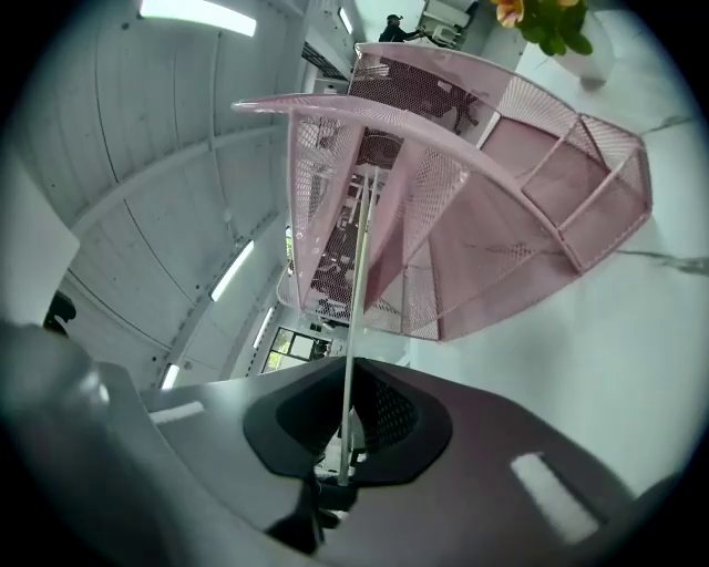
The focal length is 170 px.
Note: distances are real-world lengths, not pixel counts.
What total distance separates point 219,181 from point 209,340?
2.718 meters

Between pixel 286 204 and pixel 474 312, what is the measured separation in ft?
13.954

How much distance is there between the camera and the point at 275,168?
9.478 feet

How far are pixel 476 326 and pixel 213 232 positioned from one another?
2993 mm

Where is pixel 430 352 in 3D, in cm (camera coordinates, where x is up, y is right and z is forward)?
(-14.4, 14.2, 28.6)

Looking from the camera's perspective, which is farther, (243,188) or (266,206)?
(266,206)

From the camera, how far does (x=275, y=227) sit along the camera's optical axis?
3.899 m

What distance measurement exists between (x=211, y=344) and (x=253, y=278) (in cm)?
178.5

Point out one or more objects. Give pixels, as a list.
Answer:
- notebook (357, 276)
- organizer (531, 189)

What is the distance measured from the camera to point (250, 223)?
2948 millimetres

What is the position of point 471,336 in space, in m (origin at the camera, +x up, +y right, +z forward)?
(-0.086, 0.169, 0.208)

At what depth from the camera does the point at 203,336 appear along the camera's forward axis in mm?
2206

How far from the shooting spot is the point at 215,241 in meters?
2.112

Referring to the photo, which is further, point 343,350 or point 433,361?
point 343,350

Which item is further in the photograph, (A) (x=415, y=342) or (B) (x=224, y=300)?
(B) (x=224, y=300)

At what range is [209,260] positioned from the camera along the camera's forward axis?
2.088 meters

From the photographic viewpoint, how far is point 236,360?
318.8cm

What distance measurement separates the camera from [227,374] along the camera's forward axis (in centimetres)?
292.4
